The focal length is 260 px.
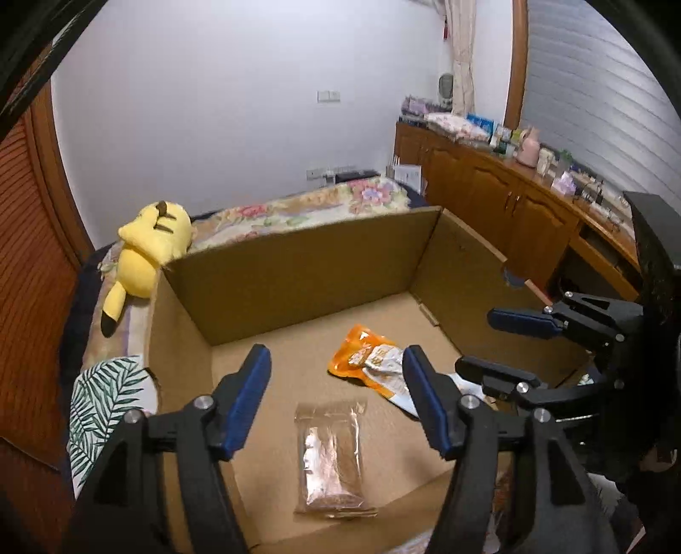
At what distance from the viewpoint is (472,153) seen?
4.213ft

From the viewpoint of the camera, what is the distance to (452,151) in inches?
56.18

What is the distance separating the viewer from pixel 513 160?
122.4 cm

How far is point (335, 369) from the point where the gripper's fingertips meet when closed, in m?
0.142

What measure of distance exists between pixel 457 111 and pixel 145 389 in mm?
2167

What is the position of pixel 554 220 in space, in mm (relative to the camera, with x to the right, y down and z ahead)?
(1060, -304, 921)

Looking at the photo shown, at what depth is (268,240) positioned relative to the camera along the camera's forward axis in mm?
232

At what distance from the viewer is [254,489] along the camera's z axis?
169 mm

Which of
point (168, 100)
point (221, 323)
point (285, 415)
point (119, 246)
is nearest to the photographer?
point (285, 415)

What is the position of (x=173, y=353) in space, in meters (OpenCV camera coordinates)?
(-0.136, 0.058, 0.180)

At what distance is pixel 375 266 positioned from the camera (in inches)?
12.08

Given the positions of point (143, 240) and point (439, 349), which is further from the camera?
point (143, 240)

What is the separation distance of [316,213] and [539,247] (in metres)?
1.145

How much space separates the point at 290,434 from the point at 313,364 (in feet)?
0.273

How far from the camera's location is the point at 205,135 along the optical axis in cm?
136.3

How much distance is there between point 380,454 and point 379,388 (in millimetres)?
69

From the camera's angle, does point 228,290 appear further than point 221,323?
No

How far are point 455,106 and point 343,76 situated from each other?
33.34 inches

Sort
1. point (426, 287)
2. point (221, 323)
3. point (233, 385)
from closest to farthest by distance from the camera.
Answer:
point (233, 385)
point (221, 323)
point (426, 287)

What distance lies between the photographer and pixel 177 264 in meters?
0.207

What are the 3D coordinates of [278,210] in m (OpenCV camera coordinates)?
(-0.253, -0.311, 1.075)

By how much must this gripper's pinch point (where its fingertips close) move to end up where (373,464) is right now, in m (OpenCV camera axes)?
(0.033, 0.126, 0.060)

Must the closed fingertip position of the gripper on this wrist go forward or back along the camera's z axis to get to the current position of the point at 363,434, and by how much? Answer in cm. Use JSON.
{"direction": "forward", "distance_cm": 8.2}

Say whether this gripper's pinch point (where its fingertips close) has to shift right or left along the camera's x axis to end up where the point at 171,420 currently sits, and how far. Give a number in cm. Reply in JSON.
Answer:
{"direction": "left", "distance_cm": 5.6}

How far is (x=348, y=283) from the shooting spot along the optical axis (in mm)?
306

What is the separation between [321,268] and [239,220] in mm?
883

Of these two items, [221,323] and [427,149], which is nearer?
[221,323]
